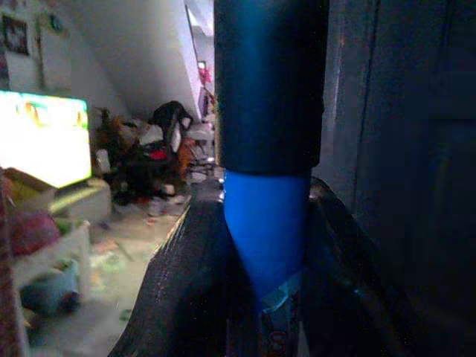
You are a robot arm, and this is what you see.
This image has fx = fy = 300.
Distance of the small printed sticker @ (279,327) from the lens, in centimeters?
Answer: 7.3
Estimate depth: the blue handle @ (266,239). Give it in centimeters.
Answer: 6.6
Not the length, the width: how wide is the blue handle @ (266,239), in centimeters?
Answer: 1.6
